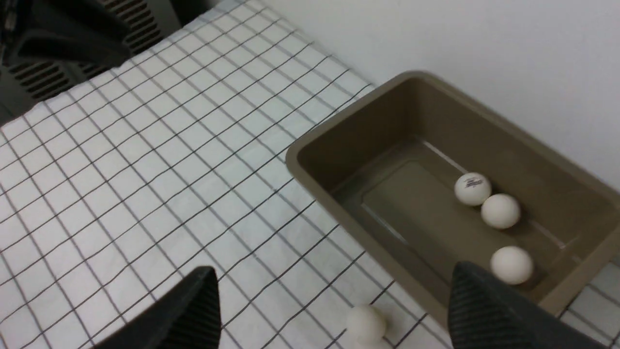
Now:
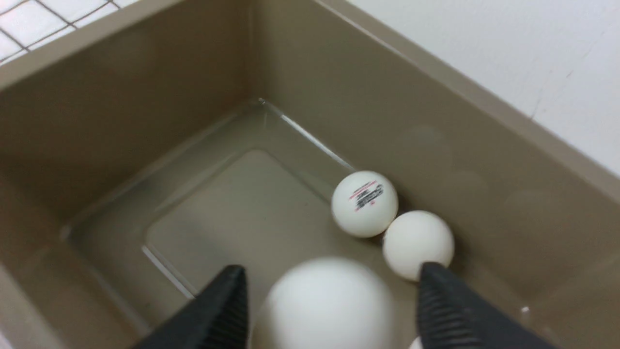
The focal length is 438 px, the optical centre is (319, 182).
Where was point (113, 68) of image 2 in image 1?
out of view
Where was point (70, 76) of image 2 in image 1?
out of view
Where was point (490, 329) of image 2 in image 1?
on the gripper
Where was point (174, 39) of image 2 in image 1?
out of view
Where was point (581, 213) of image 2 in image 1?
out of view
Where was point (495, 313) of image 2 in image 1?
on the gripper
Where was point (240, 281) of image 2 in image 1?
on the gripper
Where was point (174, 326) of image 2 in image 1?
on the gripper
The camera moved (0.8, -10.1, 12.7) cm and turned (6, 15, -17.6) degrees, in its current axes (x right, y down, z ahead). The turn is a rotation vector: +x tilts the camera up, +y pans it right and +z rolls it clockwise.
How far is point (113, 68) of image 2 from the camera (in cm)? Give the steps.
In image 1: out of view, so can't triangulate
Depth ≈ 24.1 cm
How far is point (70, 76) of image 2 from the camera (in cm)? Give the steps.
In image 1: out of view, so can't triangulate
Depth ≈ 22.6 cm
